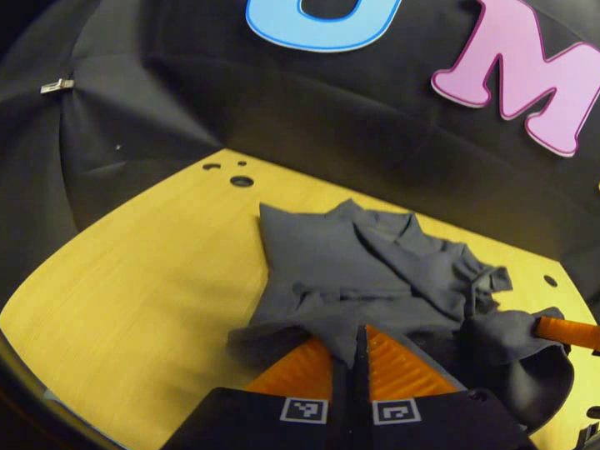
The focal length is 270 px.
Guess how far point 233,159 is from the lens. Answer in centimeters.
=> 67.6cm.
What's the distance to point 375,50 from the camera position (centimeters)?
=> 35.9cm.
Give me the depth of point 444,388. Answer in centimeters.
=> 7.0cm.
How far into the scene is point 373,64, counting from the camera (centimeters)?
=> 37.9cm.
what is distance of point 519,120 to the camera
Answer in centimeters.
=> 34.1cm.
